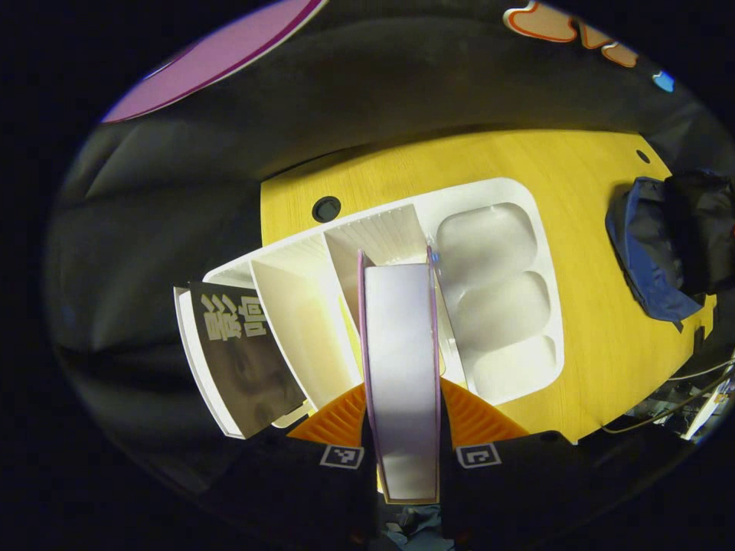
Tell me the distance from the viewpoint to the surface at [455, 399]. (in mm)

103

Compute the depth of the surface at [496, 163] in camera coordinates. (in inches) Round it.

14

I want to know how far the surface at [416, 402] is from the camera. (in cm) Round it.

10

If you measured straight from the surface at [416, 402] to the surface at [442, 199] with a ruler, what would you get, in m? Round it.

0.18

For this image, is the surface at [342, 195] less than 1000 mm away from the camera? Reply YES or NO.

YES.

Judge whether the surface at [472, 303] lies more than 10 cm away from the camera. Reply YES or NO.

YES.

